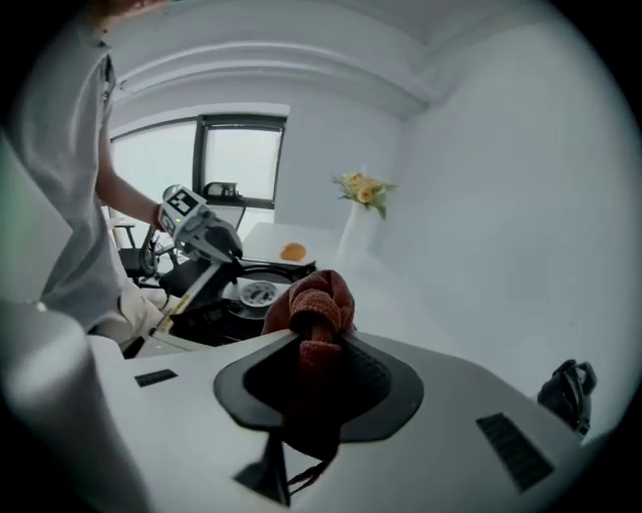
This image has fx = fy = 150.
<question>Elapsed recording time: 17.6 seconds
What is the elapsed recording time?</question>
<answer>17.6 seconds</answer>
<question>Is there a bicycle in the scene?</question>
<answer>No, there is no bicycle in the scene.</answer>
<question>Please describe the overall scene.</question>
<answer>The photo is a wide, fisheye view of a bright room with white walls and a window. A person in a light-coloured top stands on the left holding a device with a black-and-white marker, next to a white table with a vase of yellow flowers. A reddish-brown object is in the foreground, in front of a dark round item.</answer>
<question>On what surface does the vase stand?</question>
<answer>A white table</answer>
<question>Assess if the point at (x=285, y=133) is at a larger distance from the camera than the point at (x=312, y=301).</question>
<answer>Yes</answer>
